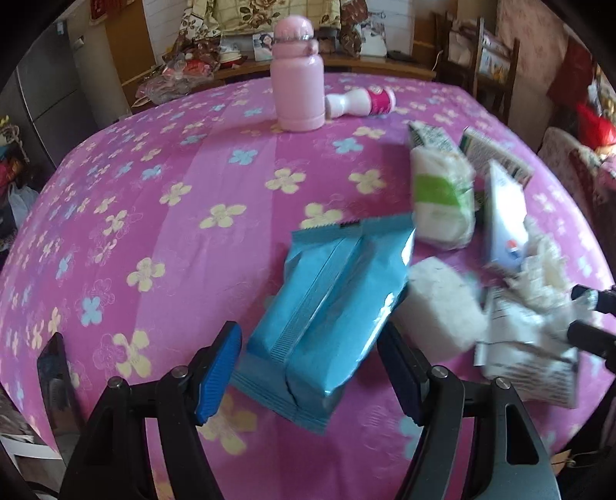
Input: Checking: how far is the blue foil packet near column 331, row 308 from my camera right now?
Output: 4.4 inches
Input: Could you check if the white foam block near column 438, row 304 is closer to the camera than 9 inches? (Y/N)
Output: Y
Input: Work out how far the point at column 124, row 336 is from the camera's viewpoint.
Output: 5.6 inches
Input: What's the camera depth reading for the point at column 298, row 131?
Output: 11.0 inches
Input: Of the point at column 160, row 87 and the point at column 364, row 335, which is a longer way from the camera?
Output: the point at column 160, row 87
